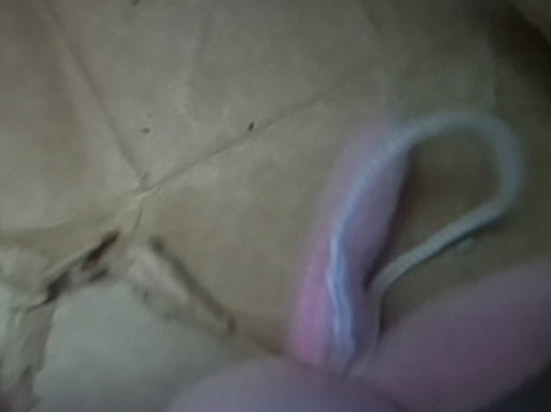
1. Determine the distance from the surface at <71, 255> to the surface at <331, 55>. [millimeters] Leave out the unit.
46
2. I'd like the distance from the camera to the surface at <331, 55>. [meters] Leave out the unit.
0.099
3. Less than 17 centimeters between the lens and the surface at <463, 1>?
yes
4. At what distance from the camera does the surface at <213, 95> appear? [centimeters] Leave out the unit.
9.7
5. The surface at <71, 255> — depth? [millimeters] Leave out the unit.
87
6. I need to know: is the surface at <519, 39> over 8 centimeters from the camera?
yes
